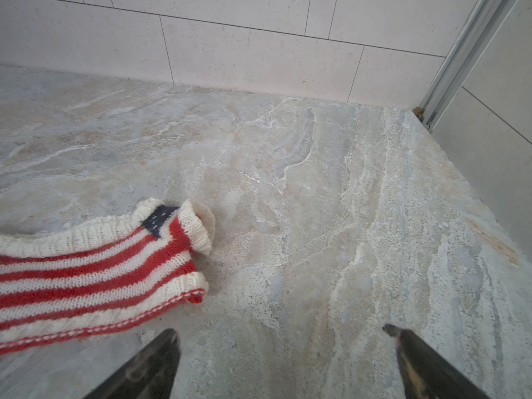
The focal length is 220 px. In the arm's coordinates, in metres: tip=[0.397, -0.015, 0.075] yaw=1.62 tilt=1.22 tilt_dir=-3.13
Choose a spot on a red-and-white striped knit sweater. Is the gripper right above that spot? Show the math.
Red-and-white striped knit sweater: at (78, 276)
Going straight down, the gripper lands at: (269, 374)
Gap right in the image ≈ -0.138 m
Gap up in the image ≈ 0.052 m
Image right, in the arm's axes = (cos(yaw), sin(yaw)) = (cos(1.62), sin(1.62)) = (-0.049, 0.999)
Image up, in the arm's axes = (-sin(yaw), cos(yaw)) = (-0.999, -0.049)
Move = gap right × image right + gap up × image up = -0.138 × (-0.049, 0.999) + 0.052 × (-0.999, -0.049) = (-0.045, -0.140) m
Goal = tip + move = (0.397, -0.015) + (-0.045, -0.140) = (0.352, -0.155) m
Length of the move = √((-0.045)² + (-0.140)²) = 0.147 m
Lined up (within 0.02 m)? 0.147 ≥ 0.02, so no
